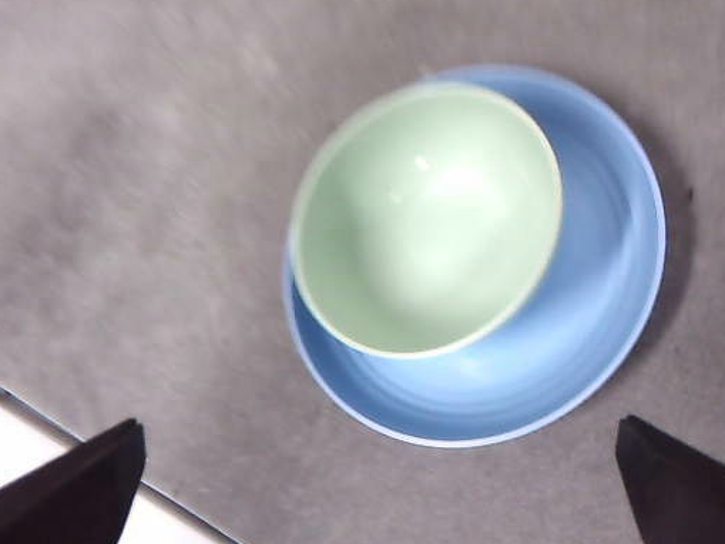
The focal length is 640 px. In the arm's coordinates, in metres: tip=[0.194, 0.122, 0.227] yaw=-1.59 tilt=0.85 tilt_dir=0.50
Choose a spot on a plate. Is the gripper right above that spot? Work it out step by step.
Plate: pixel (497, 389)
Spot straight below the gripper: (599, 485)
Gap right in the picture ≈ -0.043 m
Gap up in the picture ≈ 0.045 m
Picture right, in the arm's axes = (cos(yaw), sin(yaw)) = (cos(-1.59), sin(-1.59)) = (-0.019, -1.000)
Picture up, in the arm's axes = (-sin(yaw), cos(yaw)) = (1.000, -0.019)
Move = gap right × picture right + gap up × picture up = -0.043 × (-0.019, -1.000) + 0.045 × (1.000, -0.019) = (0.046, 0.042) m
Target = tip + move = (0.194, 0.122) + (0.046, 0.042) = (0.240, 0.164) m
Distance to move = √(0.046² + 0.042²) = 0.062 m
Lined up (within 0.02 m)? 0.062 ≥ 0.02, so no
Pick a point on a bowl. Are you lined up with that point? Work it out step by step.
Bowl: pixel (428, 221)
Spot straight below the gripper: (599, 485)
Gap right in the picture ≈ -0.076 m
Gap up in the picture ≈ 0.142 m
Picture right, in the arm's axes = (cos(yaw), sin(yaw)) = (cos(-1.59), sin(-1.59)) = (-0.019, -1.000)
Picture up, in the arm's axes = (-sin(yaw), cos(yaw)) = (1.000, -0.019)
Move = gap right × picture right + gap up × picture up = -0.076 × (-0.019, -1.000) + 0.142 × (1.000, -0.019) = (0.143, 0.073) m
Target = tip + move = (0.194, 0.122) + (0.143, 0.073) = (0.337, 0.195) m
Distance to move = √(0.143² + 0.073²) = 0.161 m
Lined up (within 0.02 m)? 0.161 ≥ 0.02, so no
